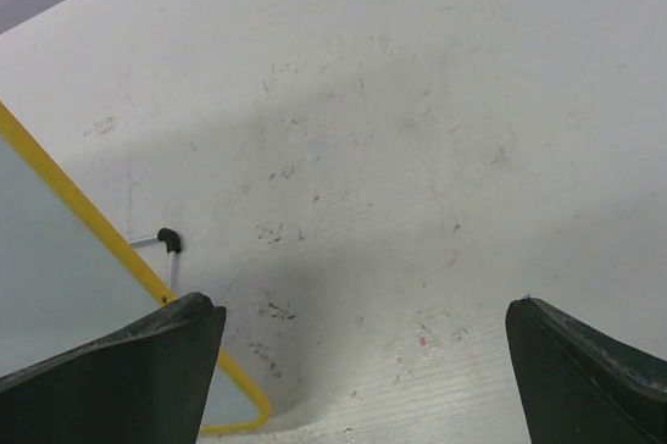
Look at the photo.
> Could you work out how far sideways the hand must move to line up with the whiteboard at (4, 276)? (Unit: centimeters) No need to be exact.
16 to the left
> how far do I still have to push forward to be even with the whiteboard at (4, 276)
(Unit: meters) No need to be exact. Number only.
0.06
